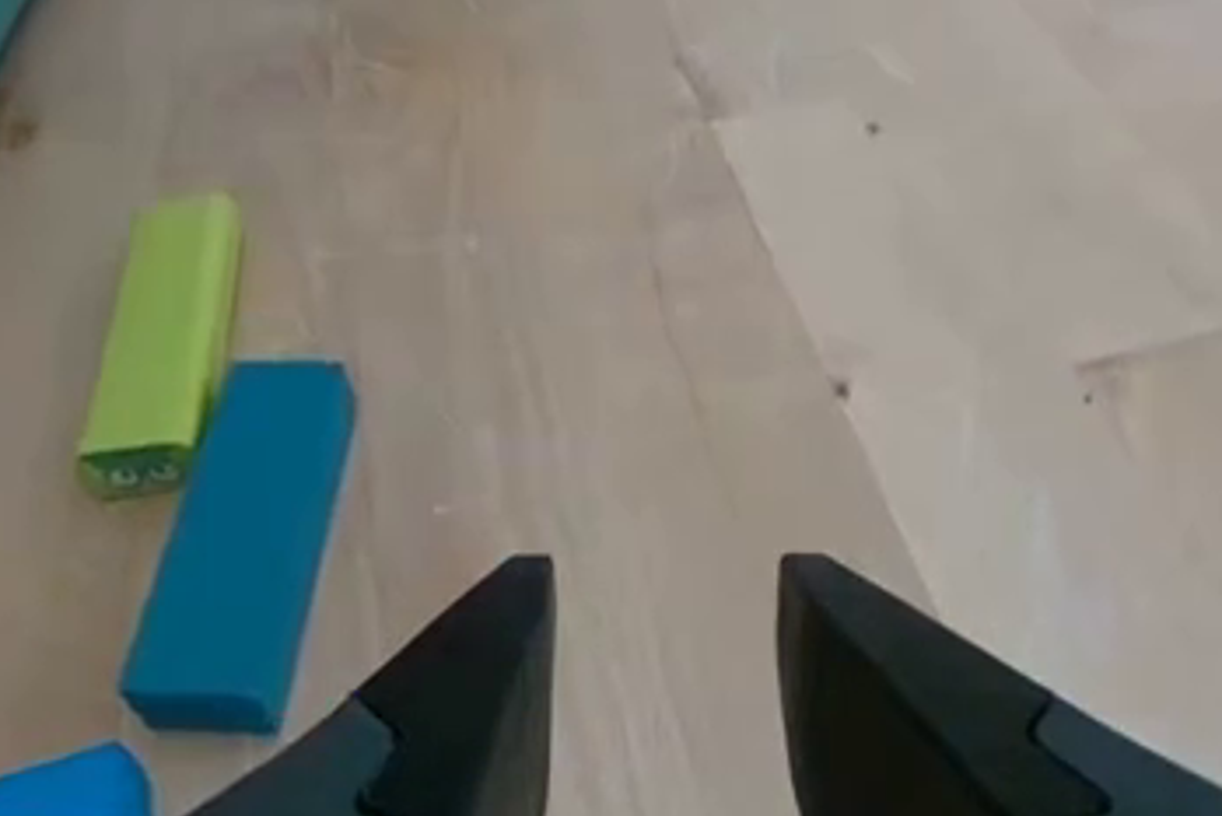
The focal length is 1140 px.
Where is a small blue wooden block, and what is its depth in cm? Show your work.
Position in the image: (236, 583)
Edge pixels: (174, 527), (317, 563)
Apparent span = √((317 - 174)² + (563 - 527)²) = 147 px
Real span ≈ 2.7 cm
Depth = focal length × real span / apparent span = 1140 × 2.7 / 147 = 20.9 cm
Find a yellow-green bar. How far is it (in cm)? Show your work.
Position in the image: (166, 355)
Edge pixels: (111, 333), (226, 361)
Apparent span = √((226 - 111)² + (361 - 333)²) = 118 px
Real span ≈ 2.6 cm
Depth = focal length × real span / apparent span = 1140 × 2.6 / 118 = 25.1 cm
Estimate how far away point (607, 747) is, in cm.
18.4
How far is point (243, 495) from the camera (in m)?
0.209
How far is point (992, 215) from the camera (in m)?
0.254
